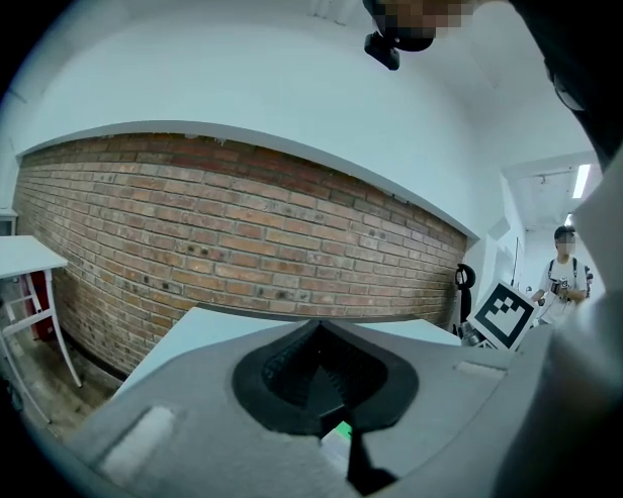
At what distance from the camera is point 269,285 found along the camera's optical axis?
0.607m

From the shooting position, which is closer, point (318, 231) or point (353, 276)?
point (318, 231)

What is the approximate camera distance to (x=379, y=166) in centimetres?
56.0

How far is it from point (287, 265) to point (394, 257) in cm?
57.4

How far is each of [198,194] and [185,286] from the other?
0.373m

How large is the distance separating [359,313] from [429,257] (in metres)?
0.614

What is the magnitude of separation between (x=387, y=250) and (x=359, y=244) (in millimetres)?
183

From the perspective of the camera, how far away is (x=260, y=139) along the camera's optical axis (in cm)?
48.0

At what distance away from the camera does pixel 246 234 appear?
1.880 ft

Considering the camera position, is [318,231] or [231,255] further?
[318,231]

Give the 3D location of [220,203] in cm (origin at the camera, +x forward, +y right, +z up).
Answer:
(53.9, -35.6, 17.8)

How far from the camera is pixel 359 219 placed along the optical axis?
0.699 m

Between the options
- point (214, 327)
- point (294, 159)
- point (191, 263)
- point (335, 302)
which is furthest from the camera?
point (335, 302)

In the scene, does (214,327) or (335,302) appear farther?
(335,302)

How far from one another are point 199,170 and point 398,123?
963 millimetres

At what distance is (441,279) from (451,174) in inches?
29.52

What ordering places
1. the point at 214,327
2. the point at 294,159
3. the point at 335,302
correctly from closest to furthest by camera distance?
1. the point at 214,327
2. the point at 294,159
3. the point at 335,302

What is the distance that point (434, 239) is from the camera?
863 millimetres

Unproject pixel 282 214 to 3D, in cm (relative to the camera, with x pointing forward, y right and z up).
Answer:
(60.6, -11.7, 14.0)

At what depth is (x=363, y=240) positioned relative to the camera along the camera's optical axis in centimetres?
71.1

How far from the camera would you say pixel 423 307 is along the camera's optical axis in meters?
0.872

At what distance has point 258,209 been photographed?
0.579 m

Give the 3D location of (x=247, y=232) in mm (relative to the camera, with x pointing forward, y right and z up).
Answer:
(574, -252, 63)
